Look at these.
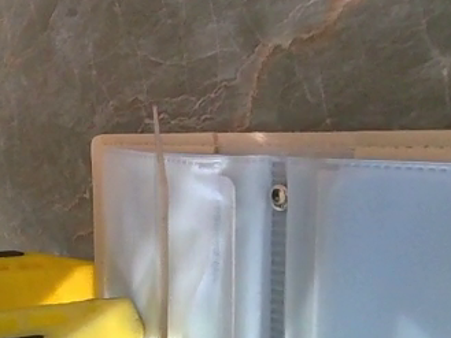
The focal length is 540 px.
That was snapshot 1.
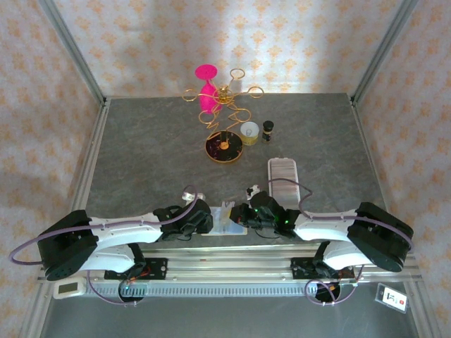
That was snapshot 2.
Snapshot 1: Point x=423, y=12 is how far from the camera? 4.4 inches
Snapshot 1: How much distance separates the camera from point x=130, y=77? 7.2 inches
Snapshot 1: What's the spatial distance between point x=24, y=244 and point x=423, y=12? 8.3 inches
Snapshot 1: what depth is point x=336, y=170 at 4.6 inches
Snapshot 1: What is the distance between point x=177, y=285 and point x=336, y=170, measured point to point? 2.3 inches
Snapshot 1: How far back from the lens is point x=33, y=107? 9.5 inches
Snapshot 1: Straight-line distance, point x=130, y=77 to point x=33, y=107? 3.2 inches
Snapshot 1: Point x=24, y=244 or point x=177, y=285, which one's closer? point x=177, y=285
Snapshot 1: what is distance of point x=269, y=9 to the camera 5.5 inches
